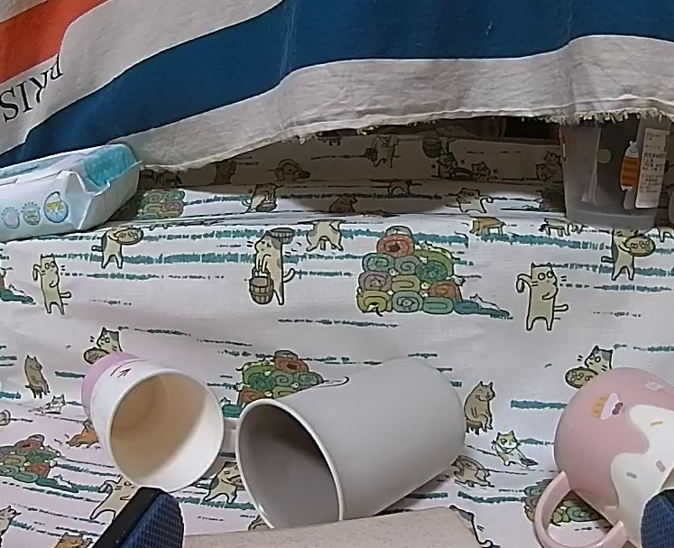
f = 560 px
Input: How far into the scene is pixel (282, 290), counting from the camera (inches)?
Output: 15.7 inches
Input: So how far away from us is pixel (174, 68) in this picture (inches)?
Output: 17.2 inches
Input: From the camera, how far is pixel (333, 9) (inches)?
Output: 13.5 inches
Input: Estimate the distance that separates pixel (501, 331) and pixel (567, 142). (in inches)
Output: 6.0 inches
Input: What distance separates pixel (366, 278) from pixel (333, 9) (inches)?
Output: 7.5 inches
